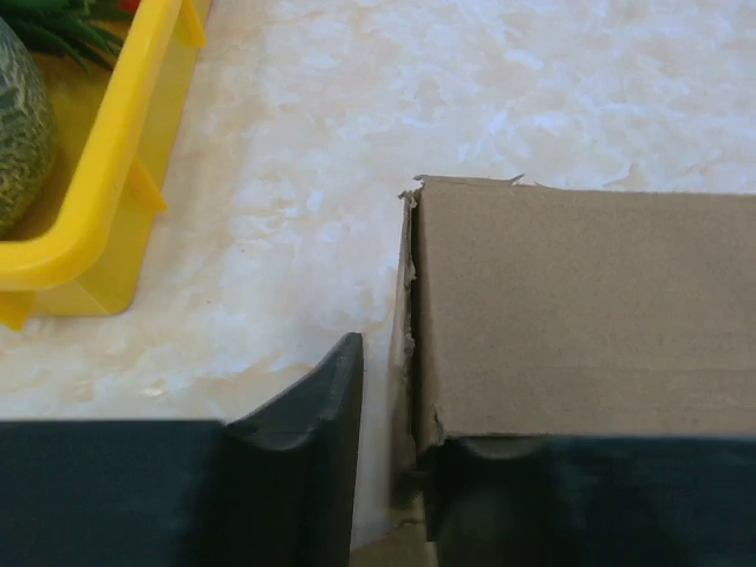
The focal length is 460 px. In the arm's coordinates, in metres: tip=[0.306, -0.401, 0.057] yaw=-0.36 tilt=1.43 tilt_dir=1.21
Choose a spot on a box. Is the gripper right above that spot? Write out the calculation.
Box: pixel (575, 327)
Going straight down, the gripper lands at: (382, 386)
Error right in the image ≈ 0.035 m
Error up in the image ≈ -0.022 m (measured parallel to the ground, though from here the point appears above the landing spot)
Image right, in the arm's axes = (cos(yaw), sin(yaw)) = (cos(-0.36), sin(-0.36)) = (0.936, -0.352)
Image up, in the arm's axes = (-sin(yaw), cos(yaw)) = (0.352, 0.936)
Move = error right × image right + error up × image up = 0.035 × (0.936, -0.352) + (-0.022) × (0.352, 0.936) = (0.025, -0.033) m
New position = tip + move = (0.306, -0.401) + (0.025, -0.033) = (0.331, -0.434) m
Length of the move = √(0.025² + (-0.033)²) = 0.041 m
Lined up (within 0.02 m)? 0.041 ≥ 0.02, so no
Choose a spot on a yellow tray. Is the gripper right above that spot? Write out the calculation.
Yellow tray: pixel (72, 259)
Going straight down, the gripper lands at: (382, 386)
Error right in the image ≈ -0.098 m
Error up in the image ≈ 0.017 m
Image right, in the arm's axes = (cos(yaw), sin(yaw)) = (cos(-0.36), sin(-0.36)) = (0.936, -0.352)
Image up, in the arm's axes = (-sin(yaw), cos(yaw)) = (0.352, 0.936)
Move = error right × image right + error up × image up = -0.098 × (0.936, -0.352) + 0.017 × (0.352, 0.936) = (-0.086, 0.050) m
New position = tip + move = (0.306, -0.401) + (-0.086, 0.050) = (0.220, -0.351) m
Length of the move = √((-0.086)² + 0.050²) = 0.099 m
Lined up (within 0.02 m)? 0.099 ≥ 0.02, so no
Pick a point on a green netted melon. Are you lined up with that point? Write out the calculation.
Green netted melon: pixel (27, 121)
Going straight down, the gripper lands at: (382, 386)
Error right in the image ≈ -0.138 m
Error up in the image ≈ 0.079 m
Image right, in the arm's axes = (cos(yaw), sin(yaw)) = (cos(-0.36), sin(-0.36)) = (0.936, -0.352)
Image up, in the arm's axes = (-sin(yaw), cos(yaw)) = (0.352, 0.936)
Move = error right × image right + error up × image up = -0.138 × (0.936, -0.352) + 0.079 × (0.352, 0.936) = (-0.101, 0.123) m
New position = tip + move = (0.306, -0.401) + (-0.101, 0.123) = (0.205, -0.278) m
Length of the move = √((-0.101)² + 0.123²) = 0.159 m
Lined up (within 0.02 m)? 0.159 ≥ 0.02, so no
